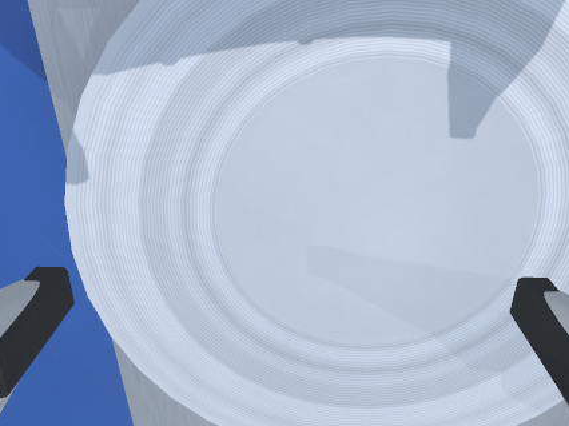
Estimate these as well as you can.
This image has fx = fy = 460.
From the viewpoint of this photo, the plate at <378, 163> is 14.4 centimeters away.
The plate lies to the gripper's right.
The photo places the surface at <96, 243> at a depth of 13.8 centimeters.
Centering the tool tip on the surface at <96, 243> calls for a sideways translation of 6.0 centimeters left.
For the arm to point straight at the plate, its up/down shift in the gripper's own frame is 1.5 centimeters up.
